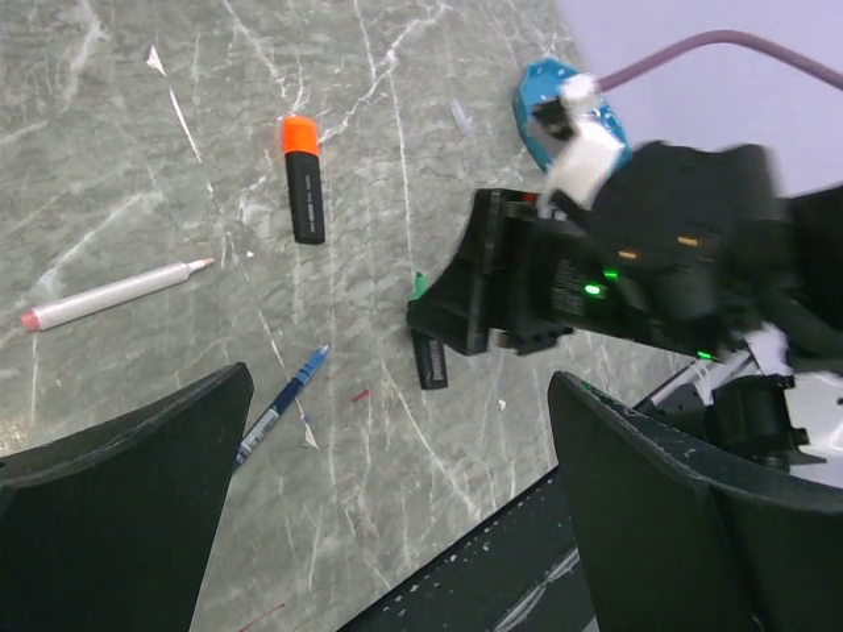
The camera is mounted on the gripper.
5 cm wide hole, the stubby black highlighter at (299, 137) pass or not -> Yes
